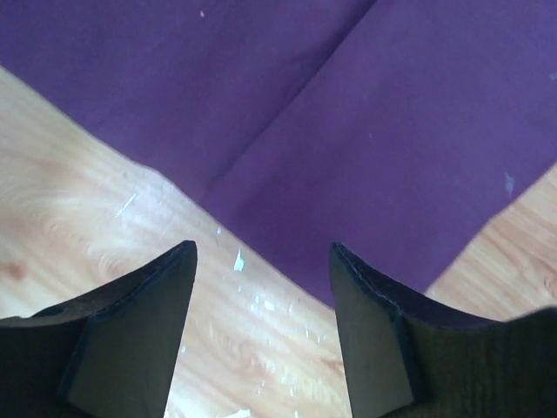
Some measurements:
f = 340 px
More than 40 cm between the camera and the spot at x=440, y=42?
Nope.
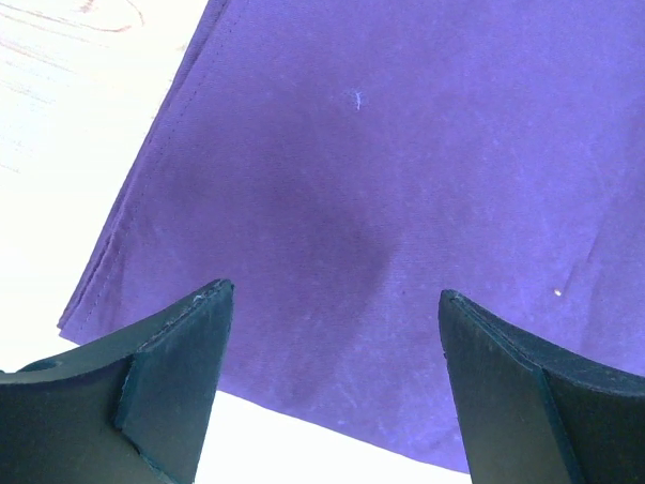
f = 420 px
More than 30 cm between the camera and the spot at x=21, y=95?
Nope.
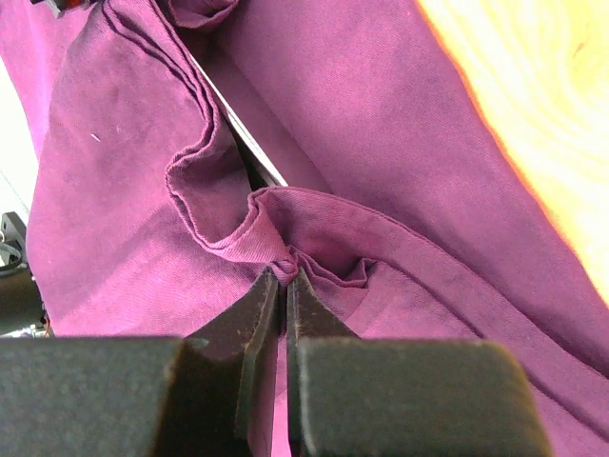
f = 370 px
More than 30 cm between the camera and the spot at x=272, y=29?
Nope.
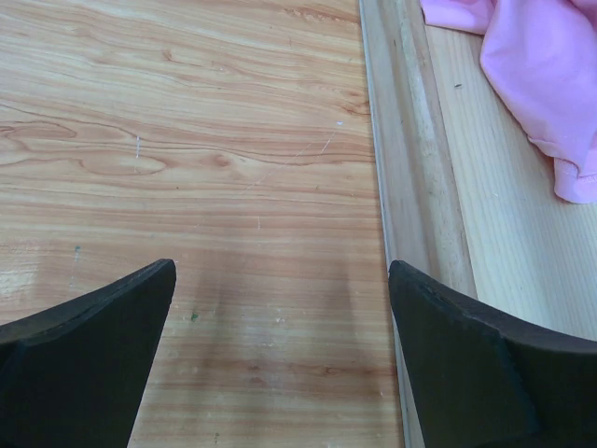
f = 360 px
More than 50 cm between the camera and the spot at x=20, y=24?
Nope.
